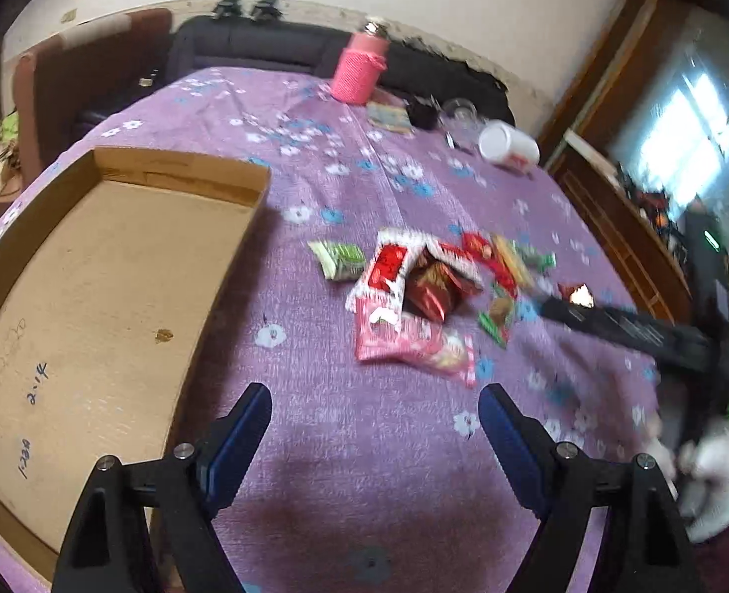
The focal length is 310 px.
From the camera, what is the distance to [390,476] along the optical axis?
0.15 metres

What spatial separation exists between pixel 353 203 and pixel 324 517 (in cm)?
26.2

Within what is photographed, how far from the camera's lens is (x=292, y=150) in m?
0.32

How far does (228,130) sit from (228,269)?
0.24 metres

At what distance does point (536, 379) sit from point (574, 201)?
4.091 ft

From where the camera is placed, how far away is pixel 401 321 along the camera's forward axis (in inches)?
7.84

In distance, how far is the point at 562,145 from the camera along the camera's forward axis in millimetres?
1204

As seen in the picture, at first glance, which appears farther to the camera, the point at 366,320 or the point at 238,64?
the point at 238,64

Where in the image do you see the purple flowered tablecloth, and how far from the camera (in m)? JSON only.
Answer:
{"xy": [328, 466], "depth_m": 0.144}

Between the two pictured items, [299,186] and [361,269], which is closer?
[361,269]

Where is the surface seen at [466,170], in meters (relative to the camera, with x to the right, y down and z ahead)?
(0.164, -0.208, 0.452)

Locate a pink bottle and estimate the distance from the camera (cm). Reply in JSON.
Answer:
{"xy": [358, 70], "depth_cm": 44.8}

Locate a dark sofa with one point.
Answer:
(259,48)

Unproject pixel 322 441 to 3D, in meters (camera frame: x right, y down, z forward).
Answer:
(-0.023, 0.078, 0.152)

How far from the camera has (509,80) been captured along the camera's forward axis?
51.41 inches

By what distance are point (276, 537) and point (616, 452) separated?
0.32m

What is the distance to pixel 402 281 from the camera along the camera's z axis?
21.0 cm

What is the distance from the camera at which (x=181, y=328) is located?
0.528 ft

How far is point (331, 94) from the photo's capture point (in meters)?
0.50

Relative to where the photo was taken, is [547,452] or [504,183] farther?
[504,183]

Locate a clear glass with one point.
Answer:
(460, 110)
